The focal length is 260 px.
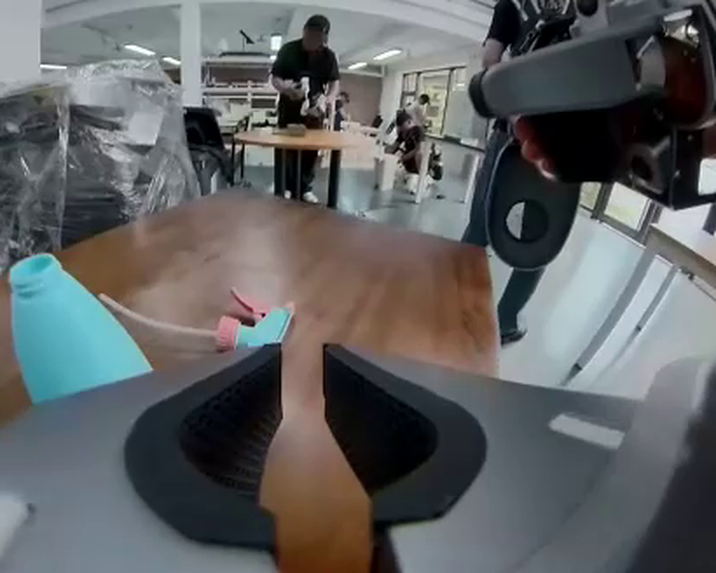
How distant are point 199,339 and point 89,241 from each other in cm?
30.6

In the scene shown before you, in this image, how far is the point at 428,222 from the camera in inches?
96.53

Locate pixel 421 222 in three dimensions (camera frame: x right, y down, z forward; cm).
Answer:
(60.6, -57.3, 242.9)

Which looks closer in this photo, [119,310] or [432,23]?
[119,310]

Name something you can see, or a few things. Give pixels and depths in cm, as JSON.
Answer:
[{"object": "bottle", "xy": [67, 325], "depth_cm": 8.0}]

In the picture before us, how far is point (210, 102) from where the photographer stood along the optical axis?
2.52 meters

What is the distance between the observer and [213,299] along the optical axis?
10.78 inches

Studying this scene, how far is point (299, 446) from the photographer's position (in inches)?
7.16

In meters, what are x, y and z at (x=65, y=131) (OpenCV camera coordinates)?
(-0.481, -0.229, 0.217)

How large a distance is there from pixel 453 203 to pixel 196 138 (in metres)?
2.75

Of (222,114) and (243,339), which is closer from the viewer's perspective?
(243,339)

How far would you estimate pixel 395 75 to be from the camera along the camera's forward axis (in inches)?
151.68

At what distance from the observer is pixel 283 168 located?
1.52 meters

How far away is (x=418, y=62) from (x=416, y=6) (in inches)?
54.54

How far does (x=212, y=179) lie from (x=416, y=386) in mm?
1454

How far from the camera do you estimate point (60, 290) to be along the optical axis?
77 millimetres

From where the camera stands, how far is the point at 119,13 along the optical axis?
1.23m

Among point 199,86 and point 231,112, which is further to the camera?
point 231,112
